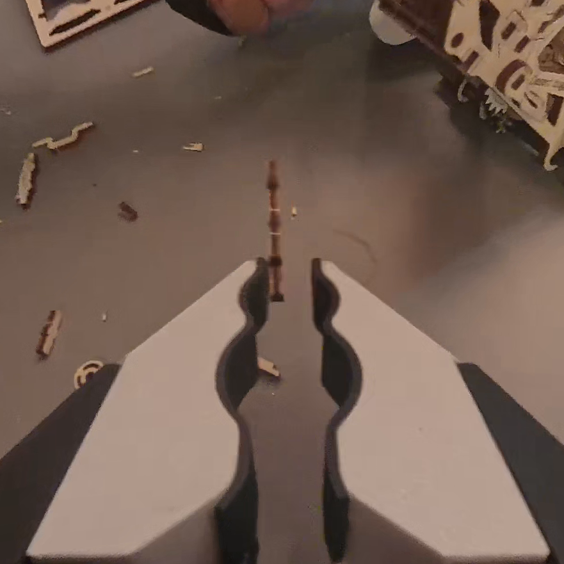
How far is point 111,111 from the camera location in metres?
0.27

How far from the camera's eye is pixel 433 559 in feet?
0.20

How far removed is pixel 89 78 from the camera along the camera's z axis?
11.45 inches

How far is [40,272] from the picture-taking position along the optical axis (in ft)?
0.75

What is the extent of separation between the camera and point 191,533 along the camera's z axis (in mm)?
65

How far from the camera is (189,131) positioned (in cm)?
25.1

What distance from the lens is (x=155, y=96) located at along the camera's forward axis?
27.0 cm

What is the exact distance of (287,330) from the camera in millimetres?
186
